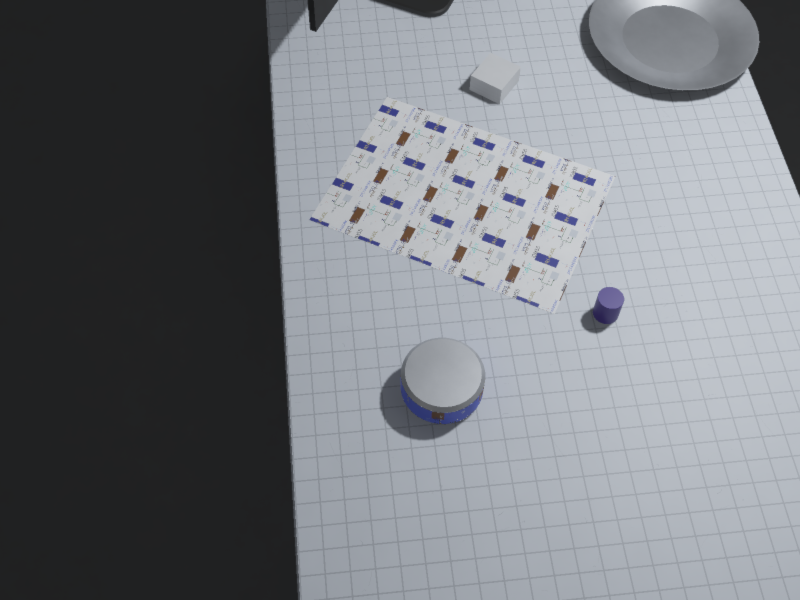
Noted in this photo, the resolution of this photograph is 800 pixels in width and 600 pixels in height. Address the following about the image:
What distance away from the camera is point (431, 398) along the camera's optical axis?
3.287 feet

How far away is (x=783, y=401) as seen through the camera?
1.044 meters

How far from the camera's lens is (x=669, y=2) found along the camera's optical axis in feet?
4.438

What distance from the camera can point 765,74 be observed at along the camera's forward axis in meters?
2.454

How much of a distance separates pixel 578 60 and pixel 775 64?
1.382m

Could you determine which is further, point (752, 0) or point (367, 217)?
point (752, 0)

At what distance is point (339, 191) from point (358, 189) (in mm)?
22

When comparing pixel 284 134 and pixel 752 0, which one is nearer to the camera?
pixel 284 134

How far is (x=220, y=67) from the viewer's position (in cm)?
244.4

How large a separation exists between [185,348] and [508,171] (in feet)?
3.373

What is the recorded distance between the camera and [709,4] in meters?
1.344

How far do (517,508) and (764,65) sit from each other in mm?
1846

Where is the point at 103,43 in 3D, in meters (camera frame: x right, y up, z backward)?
(-0.723, 0.625, -2.483)

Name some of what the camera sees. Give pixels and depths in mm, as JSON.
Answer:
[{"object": "plate", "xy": [676, 40], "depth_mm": 1317}, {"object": "can", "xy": [442, 380], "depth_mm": 1013}]

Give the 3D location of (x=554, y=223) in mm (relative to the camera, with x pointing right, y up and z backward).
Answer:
(176, 87, -1162)

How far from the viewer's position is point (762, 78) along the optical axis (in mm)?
2446

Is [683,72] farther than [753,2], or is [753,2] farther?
[753,2]

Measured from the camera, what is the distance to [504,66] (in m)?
1.260
